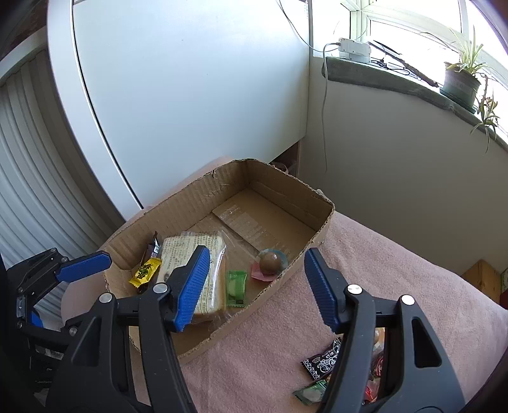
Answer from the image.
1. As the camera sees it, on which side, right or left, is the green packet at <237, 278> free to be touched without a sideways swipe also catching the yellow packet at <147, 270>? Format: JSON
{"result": "right"}
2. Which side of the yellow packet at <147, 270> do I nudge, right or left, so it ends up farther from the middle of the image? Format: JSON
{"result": "right"}
